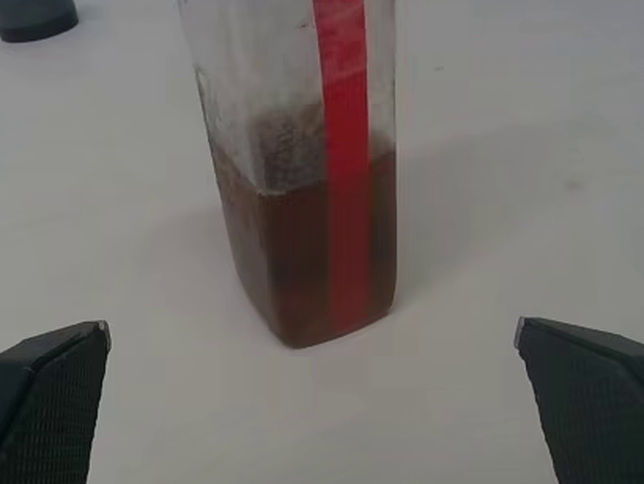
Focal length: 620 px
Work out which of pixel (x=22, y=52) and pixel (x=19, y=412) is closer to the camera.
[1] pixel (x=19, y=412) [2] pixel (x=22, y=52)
1
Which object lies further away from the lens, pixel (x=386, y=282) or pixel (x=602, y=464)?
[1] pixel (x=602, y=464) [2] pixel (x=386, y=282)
2
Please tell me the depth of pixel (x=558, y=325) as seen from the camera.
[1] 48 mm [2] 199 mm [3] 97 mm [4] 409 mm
3
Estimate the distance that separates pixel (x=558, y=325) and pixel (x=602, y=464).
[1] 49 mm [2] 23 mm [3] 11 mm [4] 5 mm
2
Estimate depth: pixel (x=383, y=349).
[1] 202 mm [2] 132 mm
1
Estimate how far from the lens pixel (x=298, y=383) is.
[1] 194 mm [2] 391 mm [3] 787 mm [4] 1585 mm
1
